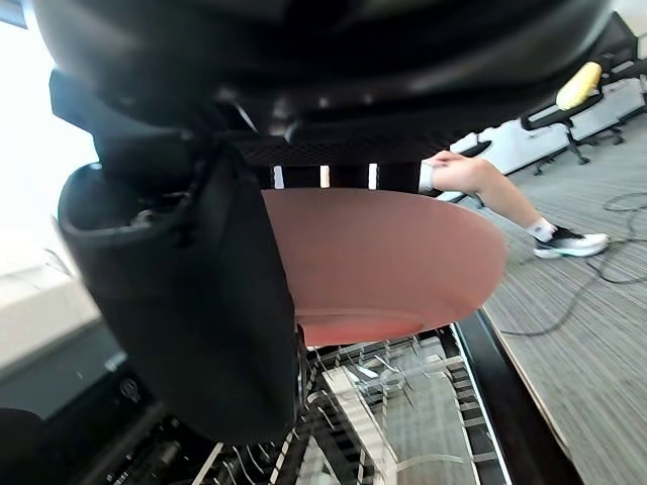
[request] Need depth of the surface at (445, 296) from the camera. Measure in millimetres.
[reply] 93
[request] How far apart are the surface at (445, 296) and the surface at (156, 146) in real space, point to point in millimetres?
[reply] 83
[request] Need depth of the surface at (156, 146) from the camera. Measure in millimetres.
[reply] 47
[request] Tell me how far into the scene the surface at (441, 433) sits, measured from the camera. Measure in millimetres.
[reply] 792
